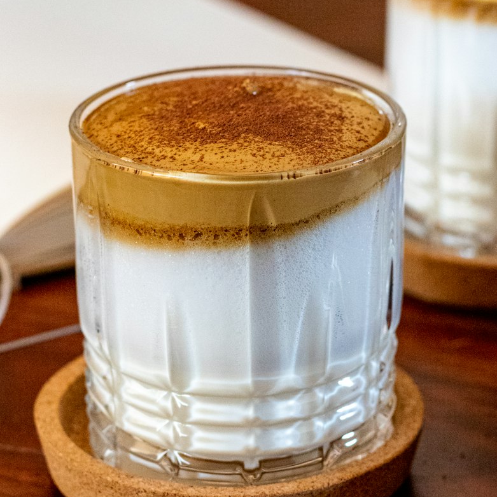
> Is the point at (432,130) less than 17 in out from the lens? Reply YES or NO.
NO
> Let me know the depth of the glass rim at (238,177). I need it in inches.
Depth: 16.1 in.
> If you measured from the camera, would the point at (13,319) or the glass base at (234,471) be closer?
That would be the glass base at (234,471).
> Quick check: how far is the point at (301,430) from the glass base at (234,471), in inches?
roughly 0.8 in
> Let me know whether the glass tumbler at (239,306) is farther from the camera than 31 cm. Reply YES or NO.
YES
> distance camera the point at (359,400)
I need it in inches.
About 17.7 in from the camera.
